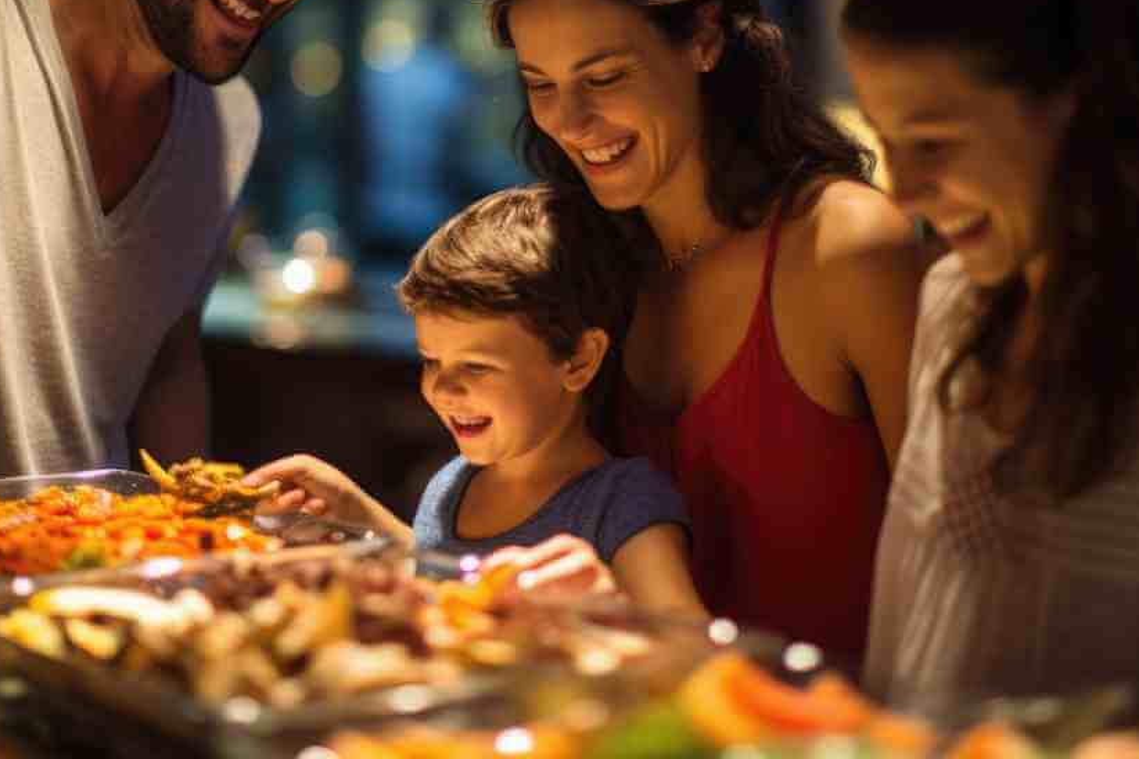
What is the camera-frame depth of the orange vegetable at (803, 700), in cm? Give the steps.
Opposite edges: (735, 691), (873, 715)
Actual size across the line of sight ≈ 9.1 cm
Size in the image = √((873 - 735)² + (715 - 691)²) = 140 px
Focal length ≈ 1790 px
Depth = focal length × actual size / size in the image = 1790 × 9.1 / 140 = 116.3 cm
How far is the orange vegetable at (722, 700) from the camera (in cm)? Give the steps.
Opposite edges: (725, 653), (725, 746)
Actual size across the line of sight ≈ 5.9 cm
Size in the image = 746 - 653 = 93 px
Depth = focal length × actual size / size in the image = 1790 × 5.9 / 93 = 113.6 cm
